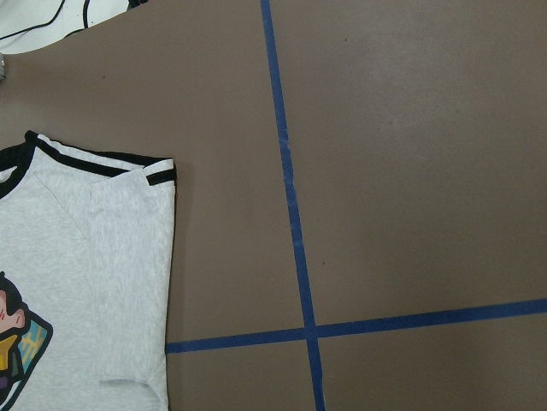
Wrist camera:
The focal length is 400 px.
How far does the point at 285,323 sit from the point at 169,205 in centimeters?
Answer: Around 16.5 centimeters.
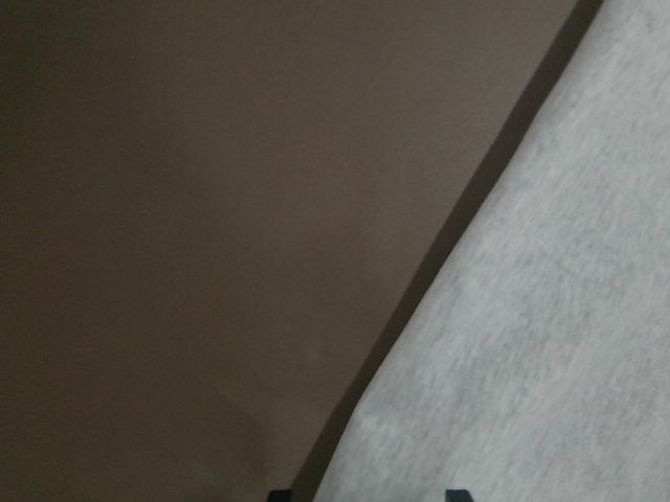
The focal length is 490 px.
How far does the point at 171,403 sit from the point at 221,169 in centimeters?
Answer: Around 8.1 centimeters.
